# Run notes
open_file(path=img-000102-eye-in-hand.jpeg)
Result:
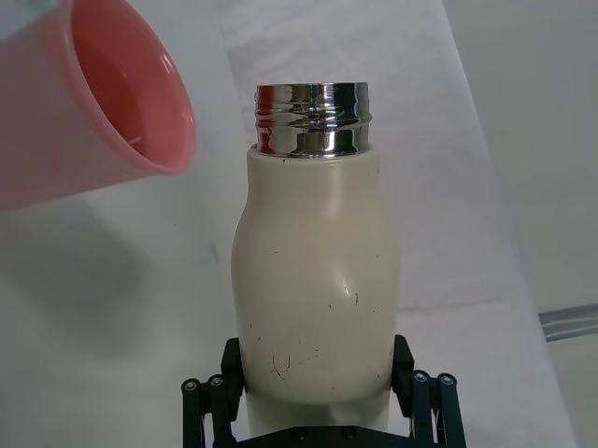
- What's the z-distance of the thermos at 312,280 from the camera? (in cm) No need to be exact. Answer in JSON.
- {"value_cm": 12}
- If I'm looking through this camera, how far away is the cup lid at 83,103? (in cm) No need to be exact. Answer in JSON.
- {"value_cm": 10}
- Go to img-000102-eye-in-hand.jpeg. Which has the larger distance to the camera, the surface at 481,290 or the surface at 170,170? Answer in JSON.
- {"value": "surface at 481,290"}
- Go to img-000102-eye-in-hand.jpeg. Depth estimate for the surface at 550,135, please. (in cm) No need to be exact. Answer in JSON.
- {"value_cm": 69}
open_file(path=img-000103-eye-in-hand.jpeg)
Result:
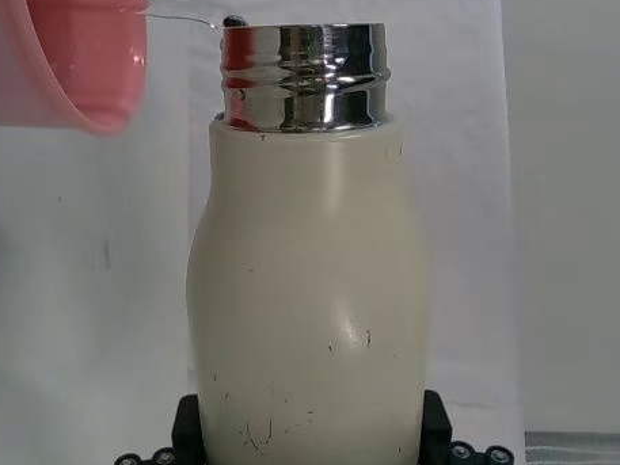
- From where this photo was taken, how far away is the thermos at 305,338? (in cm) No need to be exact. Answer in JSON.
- {"value_cm": 13}
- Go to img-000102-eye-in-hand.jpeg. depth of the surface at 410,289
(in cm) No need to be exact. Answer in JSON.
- {"value_cm": 50}
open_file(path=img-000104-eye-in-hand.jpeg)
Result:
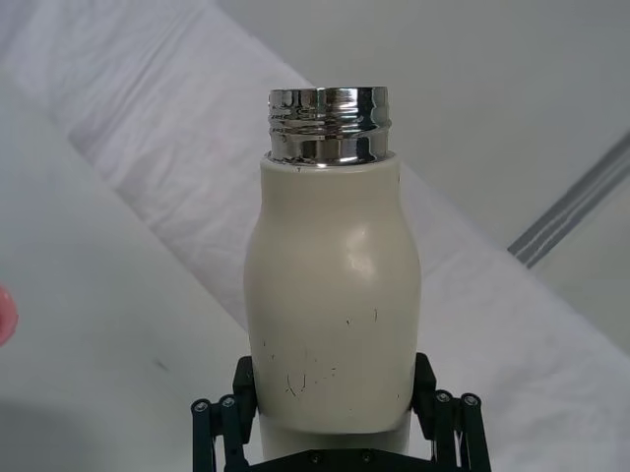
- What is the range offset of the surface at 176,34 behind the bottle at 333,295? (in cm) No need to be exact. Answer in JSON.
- {"value_cm": 50}
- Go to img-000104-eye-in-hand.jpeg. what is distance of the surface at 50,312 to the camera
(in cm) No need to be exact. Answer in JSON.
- {"value_cm": 33}
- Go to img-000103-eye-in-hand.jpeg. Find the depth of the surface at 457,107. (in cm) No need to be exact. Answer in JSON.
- {"value_cm": 54}
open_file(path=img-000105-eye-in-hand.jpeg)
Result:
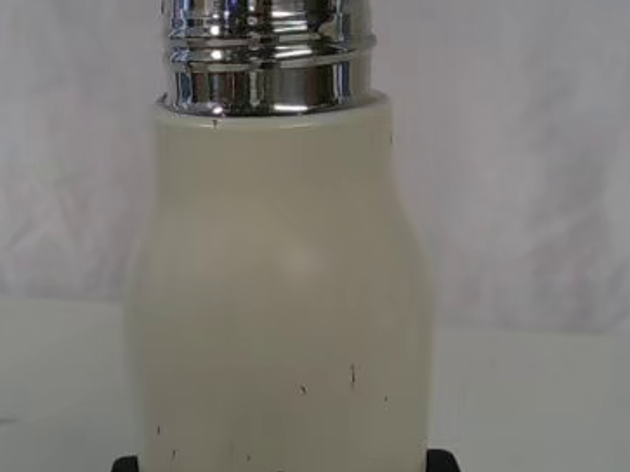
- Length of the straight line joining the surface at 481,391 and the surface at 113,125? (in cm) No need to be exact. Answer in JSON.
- {"value_cm": 35}
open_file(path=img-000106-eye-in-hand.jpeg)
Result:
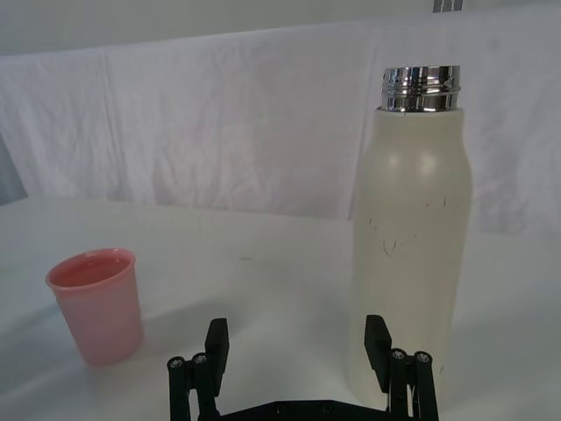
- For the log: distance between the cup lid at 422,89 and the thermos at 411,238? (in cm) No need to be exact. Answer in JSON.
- {"value_cm": 8}
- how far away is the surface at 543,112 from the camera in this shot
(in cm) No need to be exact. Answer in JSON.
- {"value_cm": 48}
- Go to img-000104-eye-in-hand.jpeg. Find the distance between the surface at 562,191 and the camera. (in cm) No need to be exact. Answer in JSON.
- {"value_cm": 69}
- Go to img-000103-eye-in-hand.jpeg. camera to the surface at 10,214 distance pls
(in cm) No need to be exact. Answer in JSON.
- {"value_cm": 22}
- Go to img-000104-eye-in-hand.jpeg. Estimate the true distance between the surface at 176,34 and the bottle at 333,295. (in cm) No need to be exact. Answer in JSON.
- {"value_cm": 66}
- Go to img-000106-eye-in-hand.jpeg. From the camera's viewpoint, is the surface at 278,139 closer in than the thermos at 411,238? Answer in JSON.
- {"value": false}
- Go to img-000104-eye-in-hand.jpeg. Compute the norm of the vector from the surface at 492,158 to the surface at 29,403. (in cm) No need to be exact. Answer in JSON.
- {"value_cm": 75}
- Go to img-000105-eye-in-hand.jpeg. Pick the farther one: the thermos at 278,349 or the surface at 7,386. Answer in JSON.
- {"value": "surface at 7,386"}
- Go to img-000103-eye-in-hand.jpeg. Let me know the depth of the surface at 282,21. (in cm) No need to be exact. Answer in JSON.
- {"value_cm": 56}
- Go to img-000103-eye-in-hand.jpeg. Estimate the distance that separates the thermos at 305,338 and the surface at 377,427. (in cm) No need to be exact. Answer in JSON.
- {"value_cm": 3}
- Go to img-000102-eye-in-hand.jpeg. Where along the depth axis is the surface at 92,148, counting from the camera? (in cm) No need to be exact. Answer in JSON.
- {"value_cm": 12}
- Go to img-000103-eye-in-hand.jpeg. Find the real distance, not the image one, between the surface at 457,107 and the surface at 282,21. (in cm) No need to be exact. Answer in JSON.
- {"value_cm": 20}
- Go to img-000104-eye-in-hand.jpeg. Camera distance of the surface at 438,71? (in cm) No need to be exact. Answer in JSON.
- {"value_cm": 75}
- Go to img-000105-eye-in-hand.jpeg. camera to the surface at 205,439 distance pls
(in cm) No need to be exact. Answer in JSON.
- {"value_cm": 13}
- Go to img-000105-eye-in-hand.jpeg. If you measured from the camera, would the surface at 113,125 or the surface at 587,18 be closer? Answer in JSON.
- {"value": "surface at 587,18"}
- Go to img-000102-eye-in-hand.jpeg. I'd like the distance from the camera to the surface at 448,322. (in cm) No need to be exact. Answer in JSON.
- {"value_cm": 49}
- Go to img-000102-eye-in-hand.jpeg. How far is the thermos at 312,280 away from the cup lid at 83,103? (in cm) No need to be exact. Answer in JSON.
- {"value_cm": 9}
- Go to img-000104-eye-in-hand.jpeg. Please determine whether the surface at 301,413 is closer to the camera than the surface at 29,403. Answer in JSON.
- {"value": true}
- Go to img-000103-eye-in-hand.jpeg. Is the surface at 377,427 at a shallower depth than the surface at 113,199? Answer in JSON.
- {"value": true}
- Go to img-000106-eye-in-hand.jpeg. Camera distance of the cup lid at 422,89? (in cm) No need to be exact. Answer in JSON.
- {"value_cm": 19}
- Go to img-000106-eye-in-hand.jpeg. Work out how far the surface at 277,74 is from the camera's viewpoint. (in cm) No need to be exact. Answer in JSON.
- {"value_cm": 59}
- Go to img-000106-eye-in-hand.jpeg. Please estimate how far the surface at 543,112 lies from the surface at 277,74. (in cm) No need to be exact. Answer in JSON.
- {"value_cm": 41}
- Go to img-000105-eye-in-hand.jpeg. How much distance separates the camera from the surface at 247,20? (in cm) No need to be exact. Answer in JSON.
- {"value_cm": 12}
